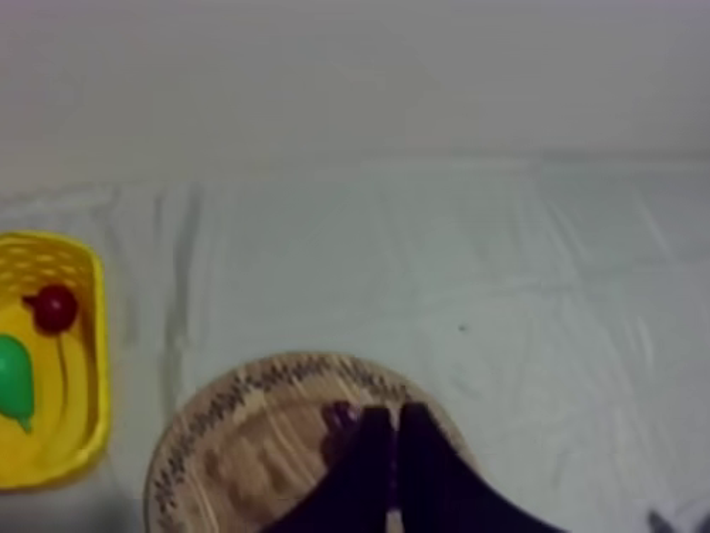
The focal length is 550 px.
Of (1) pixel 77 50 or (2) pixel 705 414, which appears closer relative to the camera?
(1) pixel 77 50

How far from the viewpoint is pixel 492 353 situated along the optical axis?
24.20 inches

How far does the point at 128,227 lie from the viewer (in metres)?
0.61

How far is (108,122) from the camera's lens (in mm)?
565

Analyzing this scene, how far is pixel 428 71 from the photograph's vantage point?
0.64 m

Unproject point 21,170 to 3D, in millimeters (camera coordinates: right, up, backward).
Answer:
(-408, 117, -573)

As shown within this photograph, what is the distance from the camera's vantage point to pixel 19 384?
0.45 meters

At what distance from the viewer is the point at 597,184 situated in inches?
31.50

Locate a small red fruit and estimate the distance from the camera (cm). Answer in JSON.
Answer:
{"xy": [51, 305], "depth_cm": 49.8}

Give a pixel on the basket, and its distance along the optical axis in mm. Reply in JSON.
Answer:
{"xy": [6, 241], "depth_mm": 456}

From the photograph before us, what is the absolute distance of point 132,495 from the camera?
18.46 inches

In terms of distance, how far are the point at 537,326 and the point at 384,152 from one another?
31.1cm

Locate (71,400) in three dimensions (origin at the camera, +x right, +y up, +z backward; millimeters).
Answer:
(-285, -133, -486)

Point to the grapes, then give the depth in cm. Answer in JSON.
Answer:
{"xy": [337, 417], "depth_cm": 55.6}

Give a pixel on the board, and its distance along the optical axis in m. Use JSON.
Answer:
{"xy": [240, 455], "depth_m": 0.513}

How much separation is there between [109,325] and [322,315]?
0.24 metres

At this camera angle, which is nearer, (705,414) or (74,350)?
(74,350)

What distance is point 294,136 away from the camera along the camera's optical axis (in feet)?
2.21

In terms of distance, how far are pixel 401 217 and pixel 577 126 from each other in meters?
0.33

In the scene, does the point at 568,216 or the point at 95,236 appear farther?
the point at 568,216

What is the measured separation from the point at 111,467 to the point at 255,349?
7.88 inches

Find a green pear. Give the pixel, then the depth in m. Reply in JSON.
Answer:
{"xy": [0, 377], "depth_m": 0.435}
